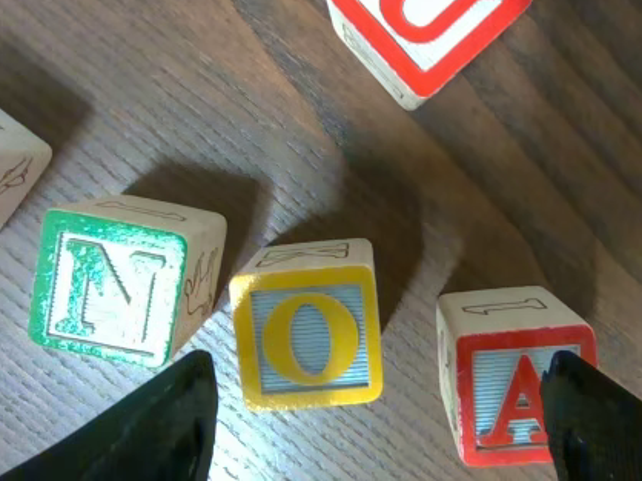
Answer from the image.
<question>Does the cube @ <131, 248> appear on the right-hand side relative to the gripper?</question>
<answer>No.</answer>
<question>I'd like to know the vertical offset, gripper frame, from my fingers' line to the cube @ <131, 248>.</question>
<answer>20 millimetres up.</answer>
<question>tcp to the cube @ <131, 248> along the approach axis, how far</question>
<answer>About 15 millimetres.</answer>
